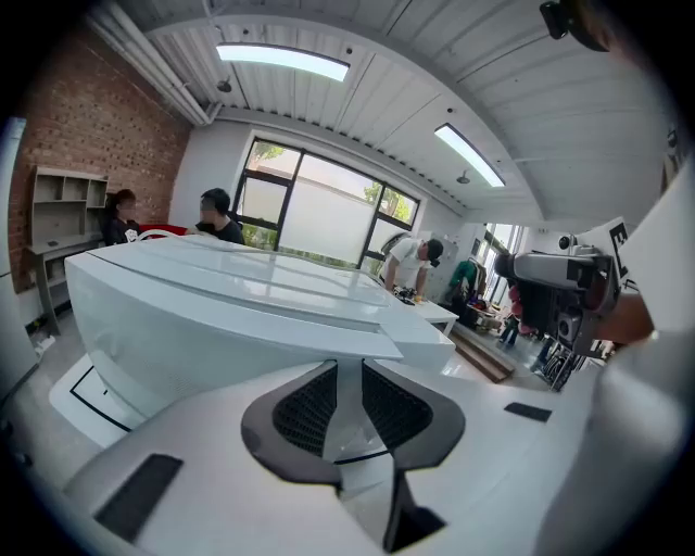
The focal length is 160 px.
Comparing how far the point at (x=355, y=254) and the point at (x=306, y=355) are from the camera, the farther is the point at (x=355, y=254).
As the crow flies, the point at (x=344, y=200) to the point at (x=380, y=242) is 117 centimeters.
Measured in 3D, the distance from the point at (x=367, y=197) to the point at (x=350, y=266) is 148 centimeters.
